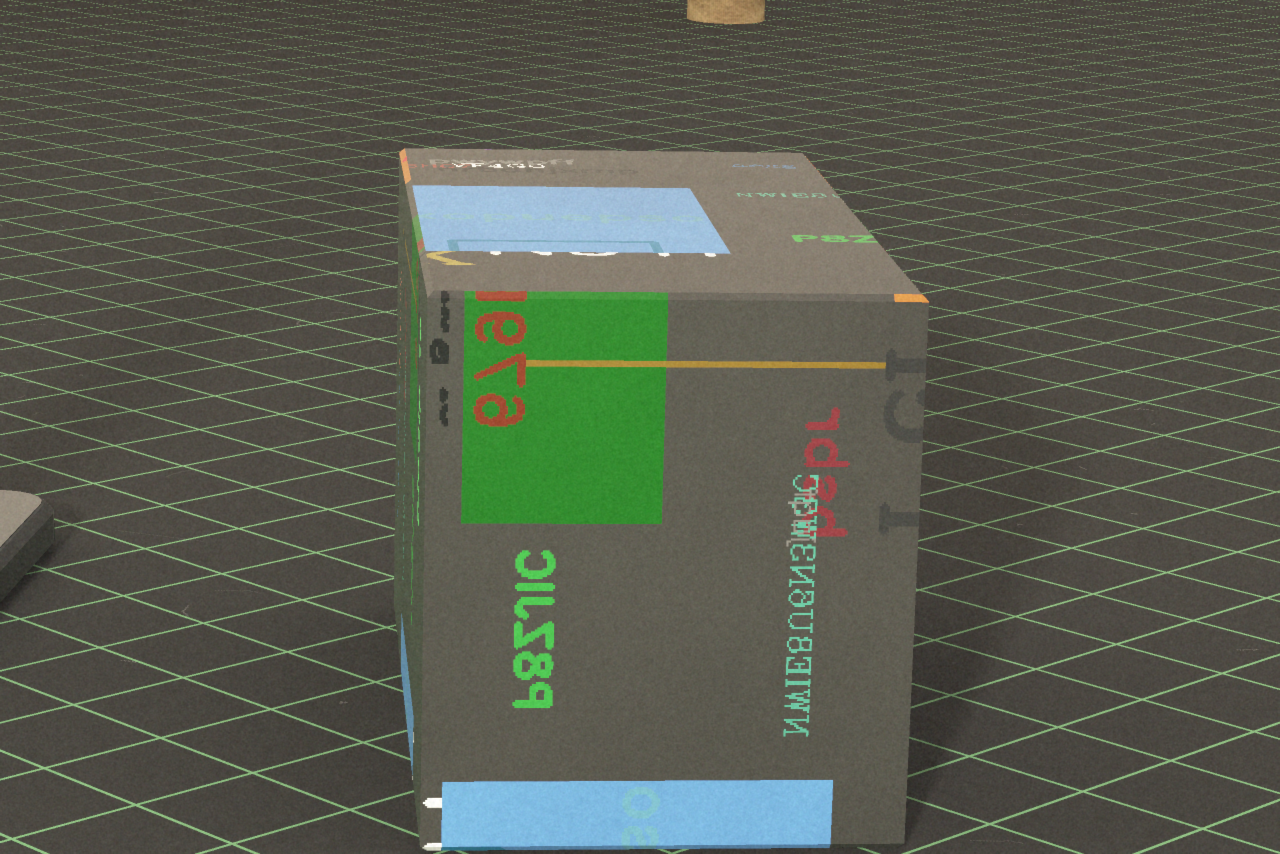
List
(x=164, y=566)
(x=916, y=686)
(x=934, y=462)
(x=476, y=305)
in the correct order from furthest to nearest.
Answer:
1. (x=934, y=462)
2. (x=164, y=566)
3. (x=916, y=686)
4. (x=476, y=305)

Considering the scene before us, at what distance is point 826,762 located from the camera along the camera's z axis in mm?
481

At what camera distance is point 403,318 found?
1.801 ft

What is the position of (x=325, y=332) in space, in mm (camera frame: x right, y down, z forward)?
(-67, -20, 791)

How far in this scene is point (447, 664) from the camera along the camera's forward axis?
1.553 feet

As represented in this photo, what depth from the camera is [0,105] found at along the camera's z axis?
42.93 inches

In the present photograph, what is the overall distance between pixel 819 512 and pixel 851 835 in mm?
44

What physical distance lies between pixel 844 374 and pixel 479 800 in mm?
73

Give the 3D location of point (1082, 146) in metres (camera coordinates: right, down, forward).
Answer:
(0.128, -0.081, 1.070)

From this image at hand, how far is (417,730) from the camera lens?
489mm

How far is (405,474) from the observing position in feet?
1.764

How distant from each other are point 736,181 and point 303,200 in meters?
0.412

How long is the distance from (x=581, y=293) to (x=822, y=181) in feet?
0.312

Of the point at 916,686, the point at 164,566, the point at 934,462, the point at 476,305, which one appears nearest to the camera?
the point at 476,305

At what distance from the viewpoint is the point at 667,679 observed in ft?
1.564

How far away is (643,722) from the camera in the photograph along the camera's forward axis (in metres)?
0.478

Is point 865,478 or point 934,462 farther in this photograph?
point 934,462

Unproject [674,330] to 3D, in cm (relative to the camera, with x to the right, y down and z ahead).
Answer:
(0.4, -1.2, 46.6)

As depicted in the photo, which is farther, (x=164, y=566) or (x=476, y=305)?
(x=164, y=566)

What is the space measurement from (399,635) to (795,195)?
0.298ft

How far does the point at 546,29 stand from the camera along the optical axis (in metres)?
1.295

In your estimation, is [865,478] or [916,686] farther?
[916,686]

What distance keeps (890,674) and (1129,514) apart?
0.188 meters
